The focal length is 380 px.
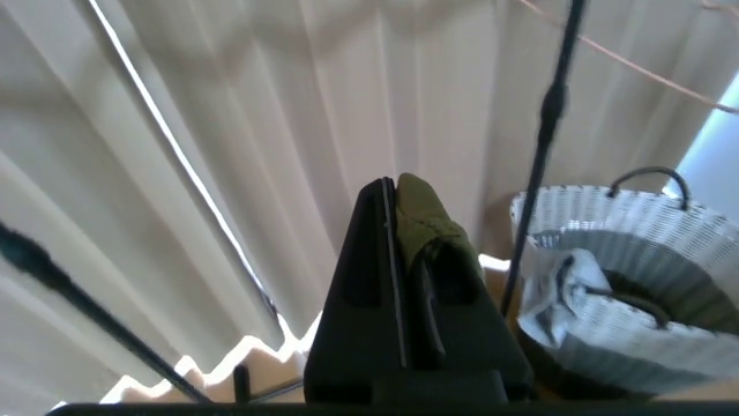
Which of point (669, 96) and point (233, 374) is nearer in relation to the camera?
point (669, 96)

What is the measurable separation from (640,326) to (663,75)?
0.554 metres

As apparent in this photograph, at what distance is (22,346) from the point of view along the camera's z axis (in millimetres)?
866

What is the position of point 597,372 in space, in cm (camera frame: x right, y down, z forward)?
(51.5, 36.7, 81.6)

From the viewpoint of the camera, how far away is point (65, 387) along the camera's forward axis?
1016 millimetres

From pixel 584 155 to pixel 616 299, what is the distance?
0.402 m

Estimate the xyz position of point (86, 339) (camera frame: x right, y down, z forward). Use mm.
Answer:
(-675, 325, 911)

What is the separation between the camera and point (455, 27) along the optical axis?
2.097 feet

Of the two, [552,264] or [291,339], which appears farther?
[291,339]

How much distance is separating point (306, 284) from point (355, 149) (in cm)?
42.9

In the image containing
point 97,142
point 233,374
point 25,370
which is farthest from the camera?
point 233,374

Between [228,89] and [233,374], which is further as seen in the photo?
[233,374]

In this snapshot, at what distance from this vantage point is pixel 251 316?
1038 millimetres

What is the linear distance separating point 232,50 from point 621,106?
0.820 meters

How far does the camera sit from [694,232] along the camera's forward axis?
81.1 cm

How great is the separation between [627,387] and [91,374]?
4.344ft

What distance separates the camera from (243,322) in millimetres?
1042

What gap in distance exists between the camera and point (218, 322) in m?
1.002

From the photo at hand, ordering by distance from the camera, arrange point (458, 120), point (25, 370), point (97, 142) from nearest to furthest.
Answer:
point (97, 142) → point (458, 120) → point (25, 370)

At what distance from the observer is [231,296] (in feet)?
3.134

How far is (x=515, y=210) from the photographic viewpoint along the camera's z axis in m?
0.874

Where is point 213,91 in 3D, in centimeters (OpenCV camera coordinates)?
(-23.8, -18.0, 59.5)

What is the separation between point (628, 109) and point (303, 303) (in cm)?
93.8
